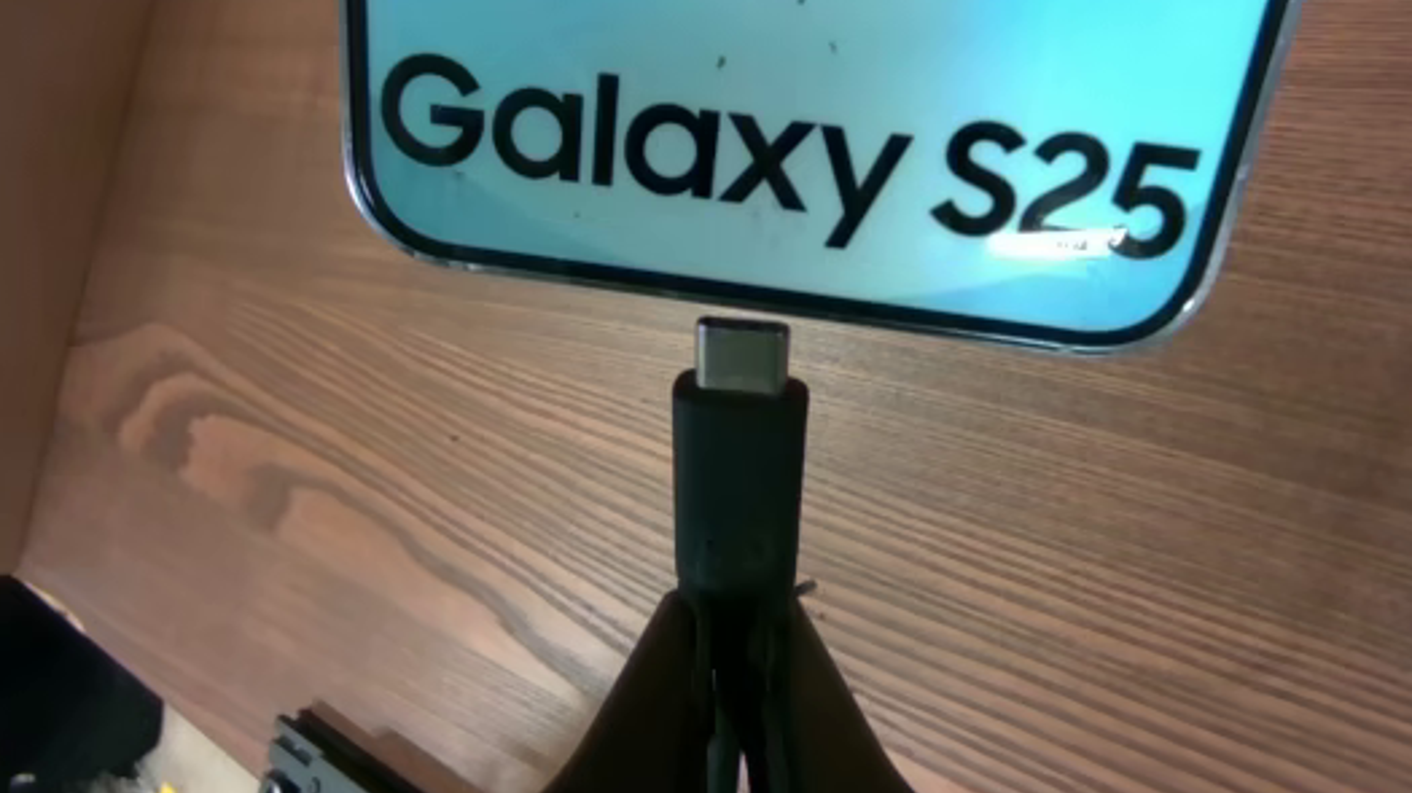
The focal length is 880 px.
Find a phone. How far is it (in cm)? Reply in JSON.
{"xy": [840, 73], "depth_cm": 6.2}
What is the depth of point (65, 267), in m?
0.71
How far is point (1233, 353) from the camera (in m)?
0.30
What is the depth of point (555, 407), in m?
0.45
